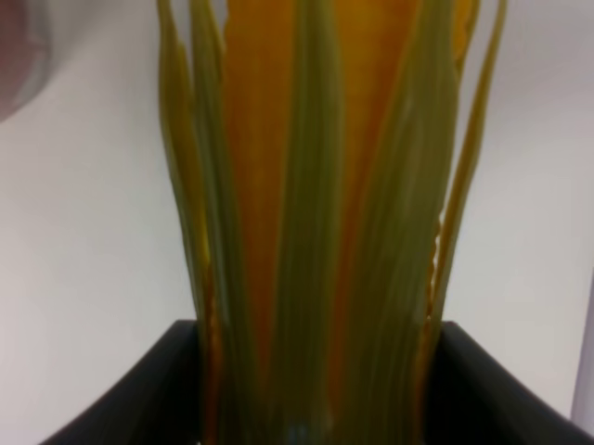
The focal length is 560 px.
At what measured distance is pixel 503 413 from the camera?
0.084 m

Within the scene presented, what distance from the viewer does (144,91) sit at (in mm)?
201

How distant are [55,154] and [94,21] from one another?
0.047 meters

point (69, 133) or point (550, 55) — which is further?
point (550, 55)

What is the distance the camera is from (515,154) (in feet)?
0.834

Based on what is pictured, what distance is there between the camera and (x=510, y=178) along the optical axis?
256mm

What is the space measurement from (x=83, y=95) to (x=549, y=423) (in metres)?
0.174

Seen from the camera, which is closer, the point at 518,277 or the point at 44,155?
the point at 44,155

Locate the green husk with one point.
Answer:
(325, 213)

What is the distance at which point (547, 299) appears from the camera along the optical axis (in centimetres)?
27.7

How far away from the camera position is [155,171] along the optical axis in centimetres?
20.8

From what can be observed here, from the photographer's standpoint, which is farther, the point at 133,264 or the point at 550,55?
the point at 550,55

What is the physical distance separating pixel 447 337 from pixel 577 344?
0.709 ft

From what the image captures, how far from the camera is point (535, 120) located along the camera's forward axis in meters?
0.254

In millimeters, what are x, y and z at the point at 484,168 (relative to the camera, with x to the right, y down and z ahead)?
(82, -24, 251)

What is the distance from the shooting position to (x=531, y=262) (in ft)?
0.883

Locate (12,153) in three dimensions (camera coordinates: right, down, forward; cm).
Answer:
(-9.6, -2.3, 19.2)

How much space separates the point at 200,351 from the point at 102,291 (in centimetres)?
11.4
